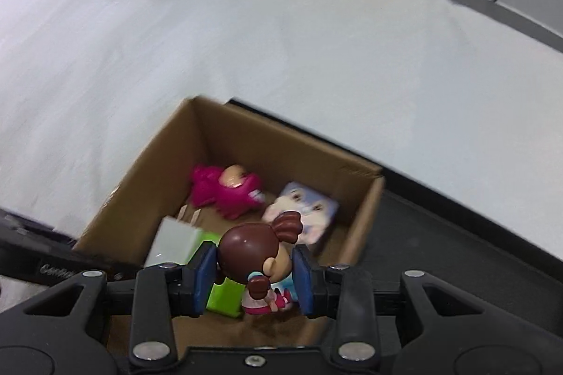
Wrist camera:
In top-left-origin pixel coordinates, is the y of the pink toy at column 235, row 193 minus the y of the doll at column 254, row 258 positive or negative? negative
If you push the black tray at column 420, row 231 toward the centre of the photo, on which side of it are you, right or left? right
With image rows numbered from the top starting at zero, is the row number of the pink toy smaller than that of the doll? yes
